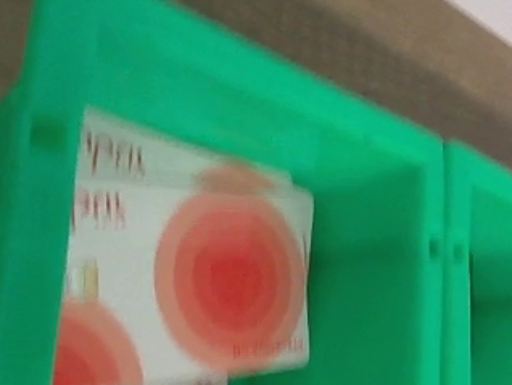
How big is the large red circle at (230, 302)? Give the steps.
Real size ≈ 5.2 cm
Endpoints: (230, 194), (230, 371)
Size in pixels = 371 − 194 = 177 px
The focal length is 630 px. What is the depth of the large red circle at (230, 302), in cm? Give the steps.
Distance = focal length × real size / size in pixels = 630 × 5.2 / 177 = 18.5 cm
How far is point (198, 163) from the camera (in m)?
0.181
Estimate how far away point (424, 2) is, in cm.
33.6
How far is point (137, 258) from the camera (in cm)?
16.4
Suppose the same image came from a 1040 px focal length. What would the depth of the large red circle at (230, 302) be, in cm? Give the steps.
Distance = focal length × real size / size in pixels = 1040 × 5.2 / 177 = 30.6 cm
